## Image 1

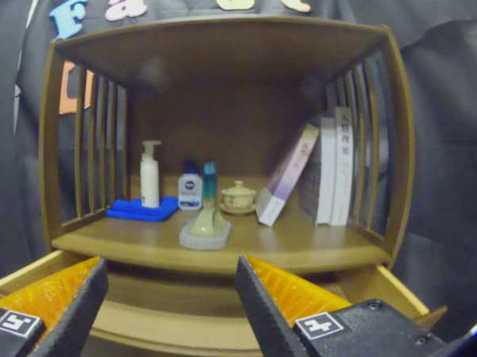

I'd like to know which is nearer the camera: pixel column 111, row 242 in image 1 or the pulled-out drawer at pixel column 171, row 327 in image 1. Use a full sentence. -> When pixel column 111, row 242 in image 1 and the pulled-out drawer at pixel column 171, row 327 in image 1 are compared by distance to the camera, the closer is the pulled-out drawer at pixel column 171, row 327 in image 1.
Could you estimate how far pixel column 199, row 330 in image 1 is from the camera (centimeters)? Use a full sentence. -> Pixel column 199, row 330 in image 1 lies at roughly 30 centimeters from the camera.
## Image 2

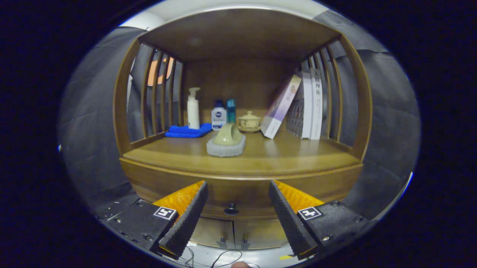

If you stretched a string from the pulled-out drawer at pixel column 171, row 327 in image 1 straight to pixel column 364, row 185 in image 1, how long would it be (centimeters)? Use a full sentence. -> The pulled-out drawer at pixel column 171, row 327 in image 1 and pixel column 364, row 185 in image 1 are 43 centimeters apart.
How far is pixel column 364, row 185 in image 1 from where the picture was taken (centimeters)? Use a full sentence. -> From the lens, pixel column 364, row 185 in image 1 is about 46 centimeters away.
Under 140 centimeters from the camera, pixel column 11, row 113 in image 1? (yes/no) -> Yes
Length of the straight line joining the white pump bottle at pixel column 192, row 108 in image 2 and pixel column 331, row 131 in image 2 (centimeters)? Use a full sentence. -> As the crow flies, the white pump bottle at pixel column 192, row 108 in image 2 to pixel column 331, row 131 in image 2 is 48 centimeters.
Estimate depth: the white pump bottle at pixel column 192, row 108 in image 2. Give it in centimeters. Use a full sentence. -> From the lens, the white pump bottle at pixel column 192, row 108 in image 2 is about 43 centimeters away.
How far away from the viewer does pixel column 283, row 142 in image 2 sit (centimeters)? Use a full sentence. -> Pixel column 283, row 142 in image 2 appears at a camera distance of 32 centimeters.
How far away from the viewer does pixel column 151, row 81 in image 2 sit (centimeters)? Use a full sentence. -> From where the picture was taken, pixel column 151, row 81 in image 2 is about 72 centimeters away.
